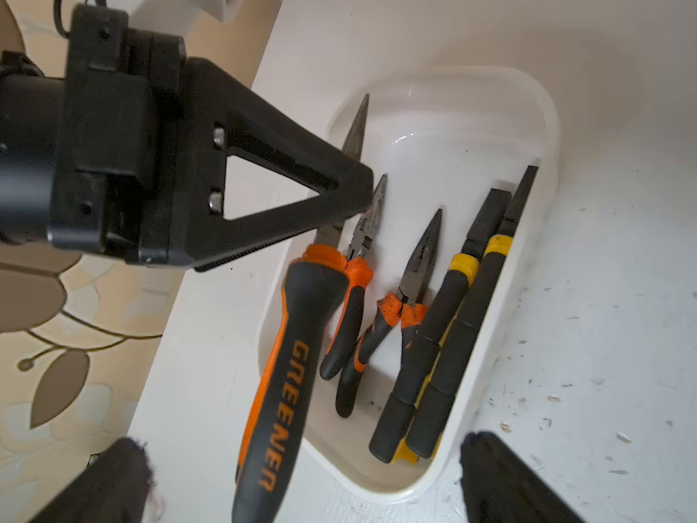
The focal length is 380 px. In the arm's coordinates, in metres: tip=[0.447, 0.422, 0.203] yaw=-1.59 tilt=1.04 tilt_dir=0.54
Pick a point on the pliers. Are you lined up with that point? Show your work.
Pliers: at (400, 306)
Going straight down, the gripper lands at: (512, 425)
Gap right in the picture ≈ -0.057 m
Gap up in the picture ≈ 0.072 m
Picture right, in the arm's axes = (cos(yaw), sin(yaw)) = (cos(-1.59), sin(-1.59)) = (-0.019, -1.000)
Picture up, in the arm's axes = (-sin(yaw), cos(yaw)) = (1.000, -0.019)
Move = gap right * picture right + gap up * picture up = -0.057 * (-0.019, -1.000) + 0.072 * (1.000, -0.019) = (0.073, 0.056) m
New position = tip + move = (0.447, 0.422) + (0.073, 0.056) = (0.520, 0.478) m
Length of the move = sqrt(0.073^2 + 0.056^2) = 0.092 m
Lined up (within 0.02 m)? 0.092 >= 0.02, so no
